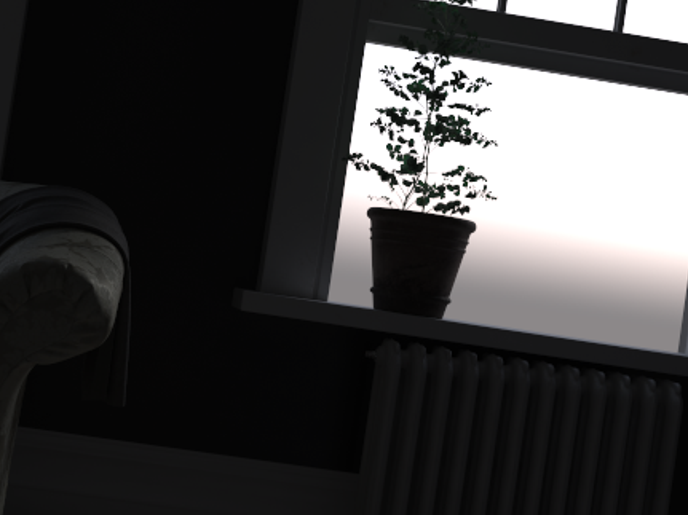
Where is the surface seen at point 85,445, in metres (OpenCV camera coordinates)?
(-0.89, 0.65, 4.84)

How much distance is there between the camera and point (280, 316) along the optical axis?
196 inches

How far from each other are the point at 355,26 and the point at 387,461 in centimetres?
149

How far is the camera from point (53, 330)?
319cm

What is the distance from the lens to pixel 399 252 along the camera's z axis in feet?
15.6

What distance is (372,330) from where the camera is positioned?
504cm

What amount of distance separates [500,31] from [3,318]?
7.99 feet

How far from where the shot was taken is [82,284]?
10.4 ft

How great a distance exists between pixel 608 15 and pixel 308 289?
1.45 meters

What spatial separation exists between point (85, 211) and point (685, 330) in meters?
2.76

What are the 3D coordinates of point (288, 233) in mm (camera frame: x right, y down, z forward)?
(-192, -82, 4843)

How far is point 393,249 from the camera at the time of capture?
477cm

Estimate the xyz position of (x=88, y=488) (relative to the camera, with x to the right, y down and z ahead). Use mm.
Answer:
(-880, 799, 4844)

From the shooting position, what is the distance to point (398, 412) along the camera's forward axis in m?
4.86

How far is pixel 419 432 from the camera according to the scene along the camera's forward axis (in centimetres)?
488

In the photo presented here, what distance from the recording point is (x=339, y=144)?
16.1ft

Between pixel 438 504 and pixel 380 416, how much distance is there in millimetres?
427

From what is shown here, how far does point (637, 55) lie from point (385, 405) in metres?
1.55
